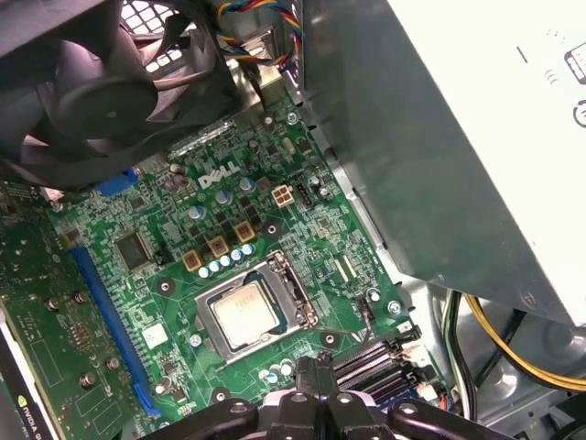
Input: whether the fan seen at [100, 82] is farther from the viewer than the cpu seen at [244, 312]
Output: Nope
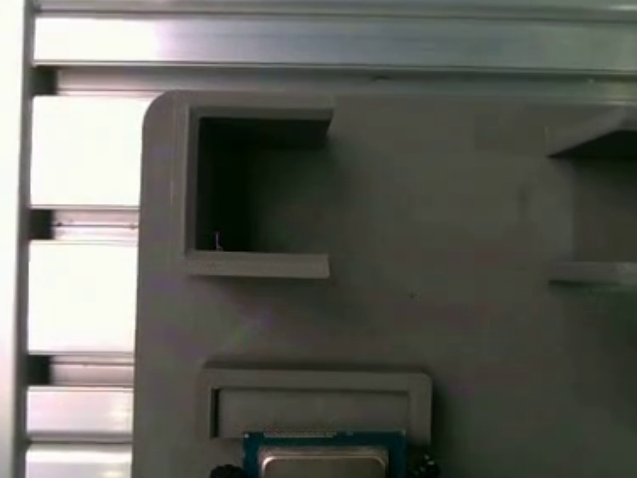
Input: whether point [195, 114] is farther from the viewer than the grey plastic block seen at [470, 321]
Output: Nope
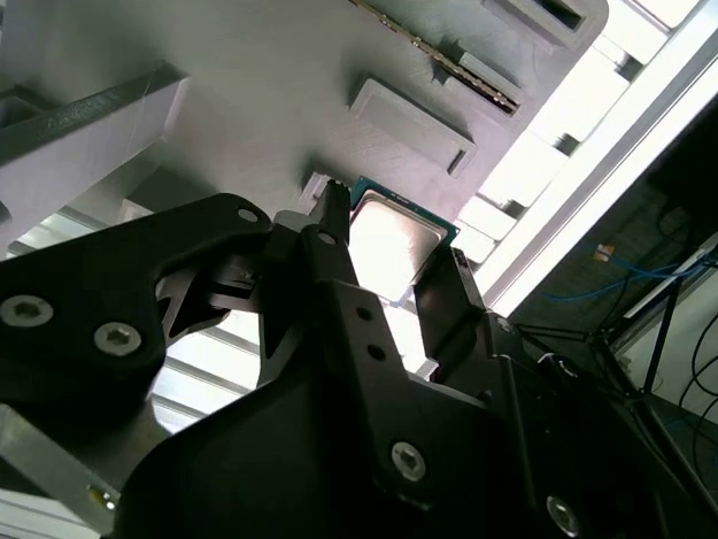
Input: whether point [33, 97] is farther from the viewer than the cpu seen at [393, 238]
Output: Yep
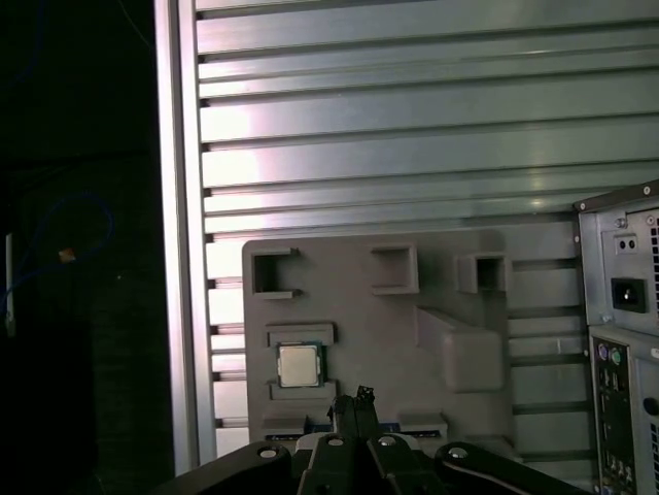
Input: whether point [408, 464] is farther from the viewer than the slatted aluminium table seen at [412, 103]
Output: Nope
